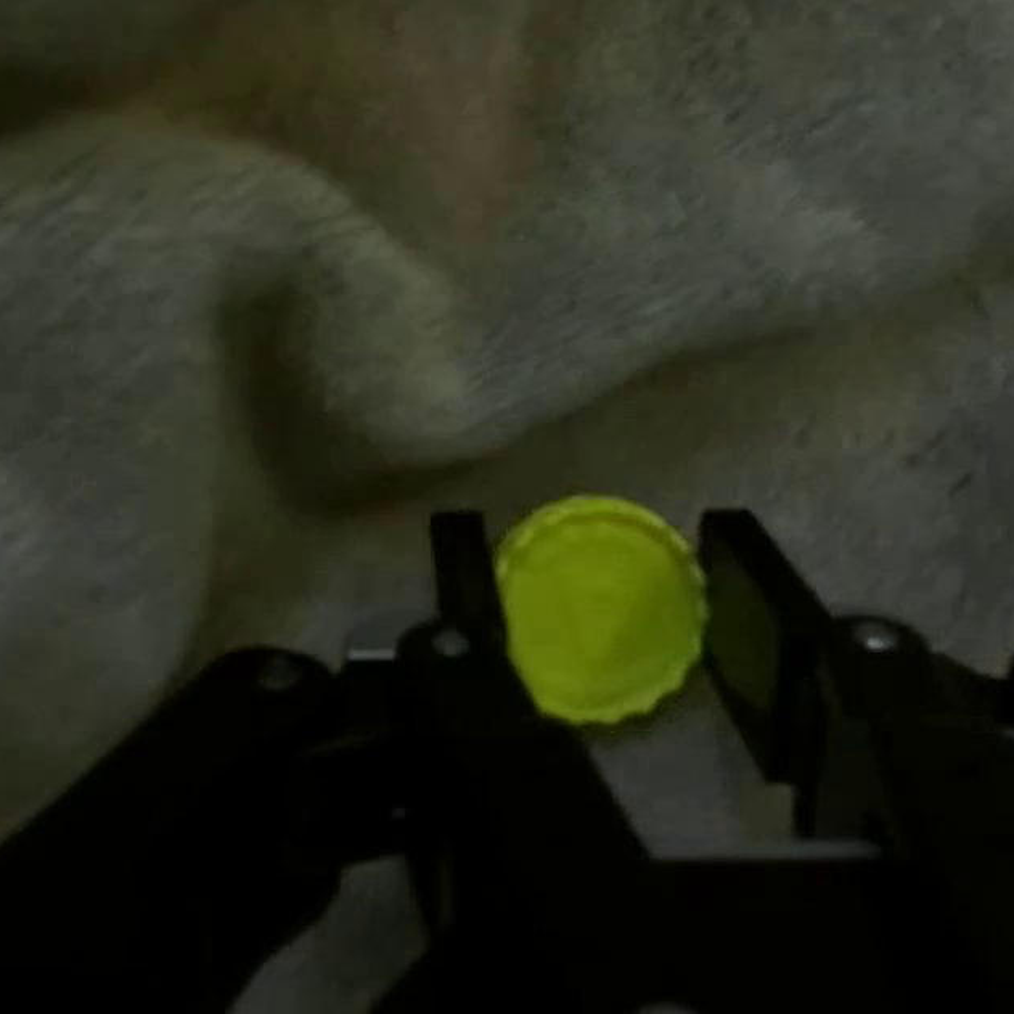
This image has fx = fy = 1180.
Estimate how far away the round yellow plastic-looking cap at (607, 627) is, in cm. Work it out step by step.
Real span ≈ 3.0 cm
Edges: (588, 496), (622, 719)
Span in pixels = √((622 − 588)² + (719 − 496)²) = 226 px
Depth = focal length × real span / span in pixels = 1180 × 3.0 / 226 = 15.7 cm
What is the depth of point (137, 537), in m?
0.139
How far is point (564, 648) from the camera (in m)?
0.159
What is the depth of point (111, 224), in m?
0.131
